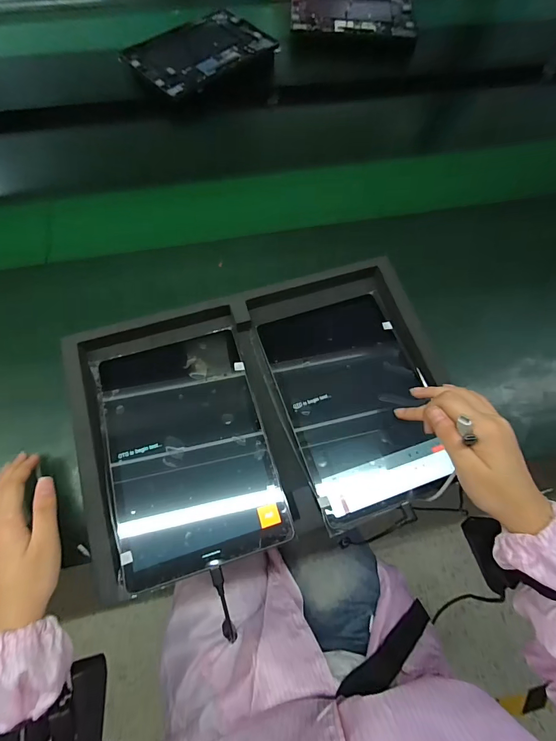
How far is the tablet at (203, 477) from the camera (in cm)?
40.3
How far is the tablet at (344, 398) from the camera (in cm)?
43.5
